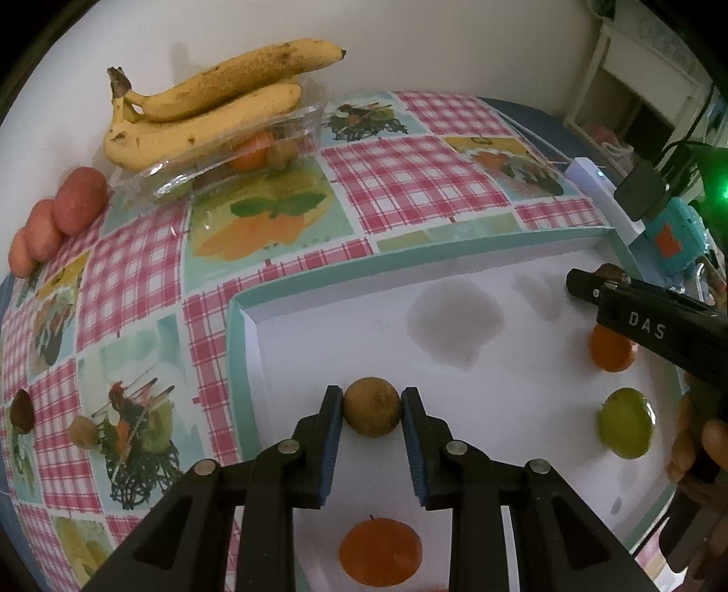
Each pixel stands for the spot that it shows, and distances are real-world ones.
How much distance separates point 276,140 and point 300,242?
0.274 ft

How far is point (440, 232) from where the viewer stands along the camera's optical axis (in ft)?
0.56

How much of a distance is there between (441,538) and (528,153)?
14.39 inches

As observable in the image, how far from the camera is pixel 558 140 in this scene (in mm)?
280

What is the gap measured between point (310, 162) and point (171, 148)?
11.5 centimetres

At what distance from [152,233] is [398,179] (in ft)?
0.67

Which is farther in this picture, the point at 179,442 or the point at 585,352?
the point at 585,352

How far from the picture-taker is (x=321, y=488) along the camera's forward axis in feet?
0.22

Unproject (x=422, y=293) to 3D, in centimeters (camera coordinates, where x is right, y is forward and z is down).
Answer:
(3.0, 15.5, -1.5)

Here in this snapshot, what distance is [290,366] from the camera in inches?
5.36

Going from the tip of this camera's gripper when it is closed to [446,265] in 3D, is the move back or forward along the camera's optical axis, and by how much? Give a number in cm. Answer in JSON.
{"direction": "forward", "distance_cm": 2.0}

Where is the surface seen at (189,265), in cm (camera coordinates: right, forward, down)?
(-11.9, 15.5, -3.6)

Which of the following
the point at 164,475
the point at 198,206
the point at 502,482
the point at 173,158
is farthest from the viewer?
the point at 198,206

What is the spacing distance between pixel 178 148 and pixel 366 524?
0.800 feet

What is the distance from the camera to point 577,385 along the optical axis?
0.14 metres

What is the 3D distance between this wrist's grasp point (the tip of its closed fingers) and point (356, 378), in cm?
1.0

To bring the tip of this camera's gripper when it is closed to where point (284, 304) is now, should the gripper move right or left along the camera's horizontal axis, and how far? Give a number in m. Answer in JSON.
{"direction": "left", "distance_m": 0.042}

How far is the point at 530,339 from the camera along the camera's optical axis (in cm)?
14.9

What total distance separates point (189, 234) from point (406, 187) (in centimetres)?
16.4

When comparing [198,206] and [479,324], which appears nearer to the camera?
[479,324]

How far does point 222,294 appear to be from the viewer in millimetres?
149

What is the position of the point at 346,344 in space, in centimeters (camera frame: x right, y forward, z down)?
(-1.1, 14.2, 1.2)

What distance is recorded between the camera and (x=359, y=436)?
12.6 centimetres

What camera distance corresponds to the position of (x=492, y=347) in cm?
14.6

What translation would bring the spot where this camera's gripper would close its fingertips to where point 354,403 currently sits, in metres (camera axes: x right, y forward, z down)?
(-0.005, -0.022, -0.002)

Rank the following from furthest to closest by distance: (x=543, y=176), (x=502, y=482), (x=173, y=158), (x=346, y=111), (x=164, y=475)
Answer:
(x=346, y=111), (x=543, y=176), (x=173, y=158), (x=164, y=475), (x=502, y=482)
